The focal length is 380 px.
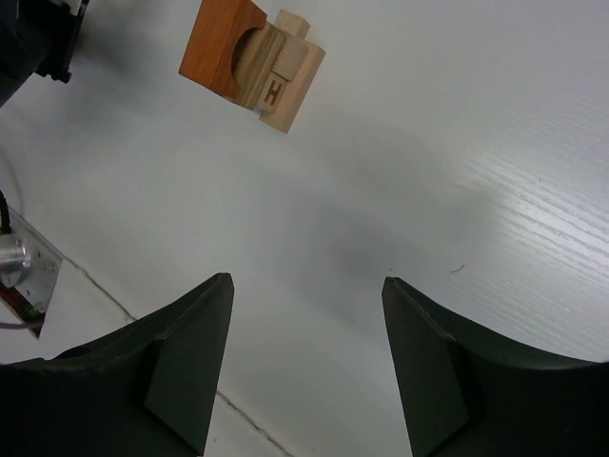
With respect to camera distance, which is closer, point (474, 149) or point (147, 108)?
point (474, 149)

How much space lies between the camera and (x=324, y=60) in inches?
12.28

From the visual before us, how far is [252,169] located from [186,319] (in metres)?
0.263

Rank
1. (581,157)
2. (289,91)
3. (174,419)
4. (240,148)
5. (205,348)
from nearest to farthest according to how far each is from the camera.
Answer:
(174,419) < (205,348) < (581,157) < (289,91) < (240,148)

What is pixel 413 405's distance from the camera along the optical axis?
10.8 cm

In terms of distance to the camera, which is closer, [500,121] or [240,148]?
[500,121]

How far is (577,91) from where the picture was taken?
243mm

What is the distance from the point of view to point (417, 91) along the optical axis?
0.930 feet

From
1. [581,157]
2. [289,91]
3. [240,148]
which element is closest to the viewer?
[581,157]

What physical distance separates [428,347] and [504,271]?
0.205 meters

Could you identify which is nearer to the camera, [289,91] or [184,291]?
[289,91]

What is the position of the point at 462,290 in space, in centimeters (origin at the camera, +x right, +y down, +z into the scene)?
(11.3, 4.3, 27.9)

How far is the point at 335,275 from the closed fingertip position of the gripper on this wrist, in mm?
174

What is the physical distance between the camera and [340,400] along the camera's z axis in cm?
32.6

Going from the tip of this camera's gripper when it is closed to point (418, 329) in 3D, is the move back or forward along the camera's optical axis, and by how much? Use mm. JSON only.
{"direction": "back", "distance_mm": 47}

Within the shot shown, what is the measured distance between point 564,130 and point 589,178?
0.116 ft

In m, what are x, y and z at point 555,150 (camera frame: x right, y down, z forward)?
(0.164, -0.055, 0.250)

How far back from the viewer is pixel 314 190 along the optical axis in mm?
323

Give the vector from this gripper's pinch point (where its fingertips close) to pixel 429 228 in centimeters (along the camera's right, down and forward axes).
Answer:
(9.3, -2.5, 13.7)

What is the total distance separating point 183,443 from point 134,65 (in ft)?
1.360

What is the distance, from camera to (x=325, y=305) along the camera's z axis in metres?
0.326

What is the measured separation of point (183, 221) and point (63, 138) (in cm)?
21.3

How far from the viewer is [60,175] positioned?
46.1 cm

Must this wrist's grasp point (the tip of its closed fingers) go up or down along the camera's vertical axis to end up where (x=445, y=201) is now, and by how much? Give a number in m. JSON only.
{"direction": "up", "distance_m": 0.045}

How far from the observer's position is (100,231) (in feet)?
1.437

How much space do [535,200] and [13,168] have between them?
0.613 m

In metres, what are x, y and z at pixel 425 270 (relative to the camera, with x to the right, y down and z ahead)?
(0.089, 0.029, 0.290)
